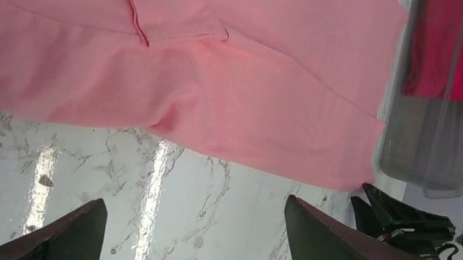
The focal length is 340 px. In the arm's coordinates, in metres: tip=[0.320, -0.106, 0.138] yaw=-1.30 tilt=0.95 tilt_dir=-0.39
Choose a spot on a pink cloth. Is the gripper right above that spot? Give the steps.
Pink cloth: at (250, 59)
Where the gripper would land: (81, 166)
Error right in the image ≈ 0.179 m
Error up in the image ≈ 0.086 m
Image right, in the arm's axes = (cos(yaw), sin(yaw)) = (cos(-1.30), sin(-1.30)) = (0.267, -0.964)
Image up, in the arm's axes = (-sin(yaw), cos(yaw)) = (0.964, 0.267)
Move = error right * image right + error up * image up = 0.179 * (0.267, -0.964) + 0.086 * (0.964, 0.267) = (0.131, -0.150) m
Goal = tip + move = (0.320, -0.106) + (0.131, -0.150) = (0.451, -0.256) m
Length of the move = sqrt(0.131^2 + (-0.150)^2) = 0.199 m
Lined up (within 0.02 m)? 0.199 >= 0.02, so no
